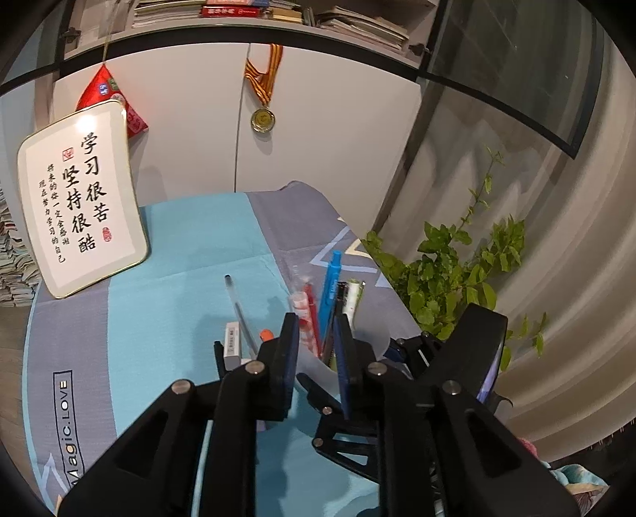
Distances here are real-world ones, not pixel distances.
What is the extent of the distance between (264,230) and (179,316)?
0.644 ft

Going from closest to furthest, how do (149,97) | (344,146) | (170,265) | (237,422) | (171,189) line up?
(237,422)
(170,265)
(149,97)
(171,189)
(344,146)

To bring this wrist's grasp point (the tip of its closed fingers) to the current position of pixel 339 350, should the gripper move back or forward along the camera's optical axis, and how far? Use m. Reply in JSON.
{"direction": "back", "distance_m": 0.036}

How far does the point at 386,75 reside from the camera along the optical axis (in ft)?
1.69

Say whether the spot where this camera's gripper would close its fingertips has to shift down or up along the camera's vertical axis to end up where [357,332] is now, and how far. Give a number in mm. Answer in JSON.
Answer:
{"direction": "down", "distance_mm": 36}

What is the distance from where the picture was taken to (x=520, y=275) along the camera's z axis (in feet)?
1.59

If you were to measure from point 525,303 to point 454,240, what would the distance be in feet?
1.08

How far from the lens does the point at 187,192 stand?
0.57m

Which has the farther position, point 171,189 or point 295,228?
point 171,189

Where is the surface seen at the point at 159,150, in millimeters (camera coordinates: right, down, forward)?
(-388, -264, 456)

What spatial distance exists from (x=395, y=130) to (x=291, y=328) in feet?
2.49

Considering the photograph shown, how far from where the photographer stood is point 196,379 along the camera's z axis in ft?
0.68

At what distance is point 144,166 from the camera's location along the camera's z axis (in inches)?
18.19

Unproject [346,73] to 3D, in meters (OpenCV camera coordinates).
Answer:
(0.070, -0.477, 0.488)

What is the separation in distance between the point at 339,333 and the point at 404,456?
6.6cm

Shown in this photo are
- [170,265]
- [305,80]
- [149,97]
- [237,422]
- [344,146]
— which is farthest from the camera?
[344,146]

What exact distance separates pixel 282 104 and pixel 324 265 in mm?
425

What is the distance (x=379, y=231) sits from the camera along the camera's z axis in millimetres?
1037

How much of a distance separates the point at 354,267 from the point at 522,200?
0.53 meters

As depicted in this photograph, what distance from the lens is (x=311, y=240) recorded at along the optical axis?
39.6cm

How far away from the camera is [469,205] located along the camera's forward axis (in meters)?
0.63

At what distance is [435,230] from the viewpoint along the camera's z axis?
0.48 meters

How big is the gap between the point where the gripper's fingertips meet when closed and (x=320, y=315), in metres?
0.07

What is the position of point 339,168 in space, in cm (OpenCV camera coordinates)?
(6.1, -27.8, 71.0)

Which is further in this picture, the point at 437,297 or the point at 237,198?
the point at 437,297

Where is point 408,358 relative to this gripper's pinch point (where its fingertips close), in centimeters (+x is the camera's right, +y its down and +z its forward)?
(7.8, 5.2, 6.2)

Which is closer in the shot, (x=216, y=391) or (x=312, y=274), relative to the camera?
(x=216, y=391)
